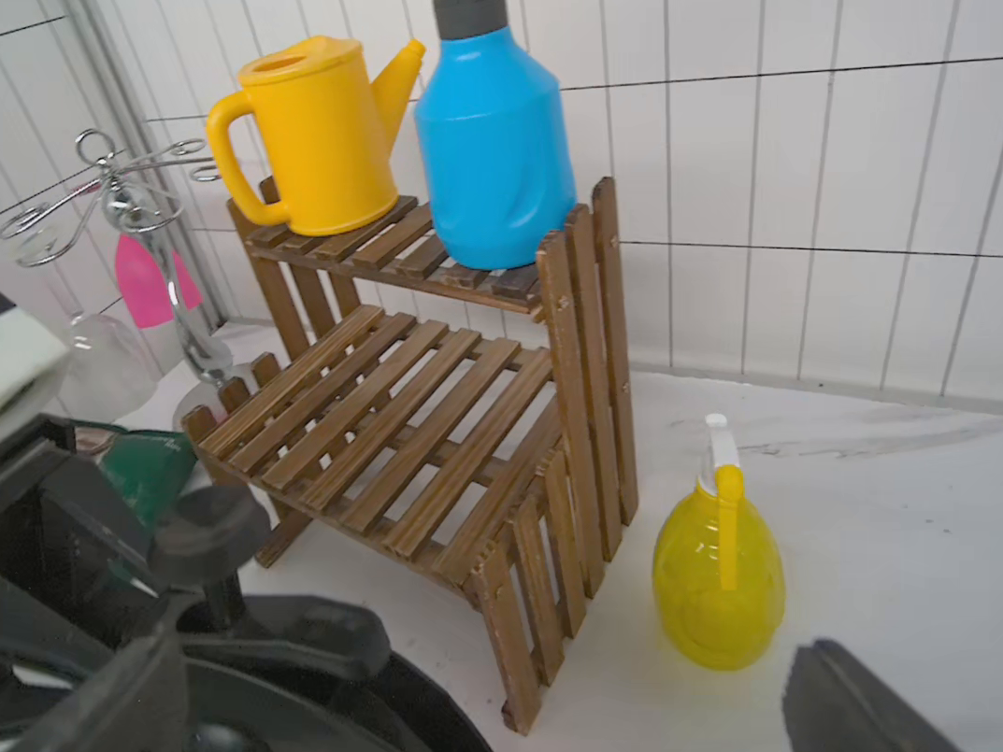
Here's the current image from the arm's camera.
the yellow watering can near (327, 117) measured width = 0.13 metres
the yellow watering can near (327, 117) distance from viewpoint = 0.45 metres
